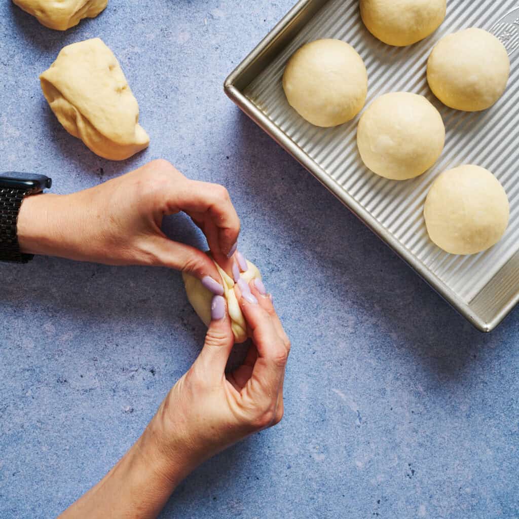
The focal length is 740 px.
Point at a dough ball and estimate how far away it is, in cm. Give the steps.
Position in the image: (94, 100)
Endpoints: (63, 47), (130, 156)
Apparent size = √((130 − 63)² + (156 − 47)²) = 128 px
Real size ≈ 9.5 cm
Distance = focal length × real size ÷ apparent size = 740 × 9.5 ÷ 128 = 54.9 cm
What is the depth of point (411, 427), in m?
0.584
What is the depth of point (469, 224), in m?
0.534
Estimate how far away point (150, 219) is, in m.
0.523
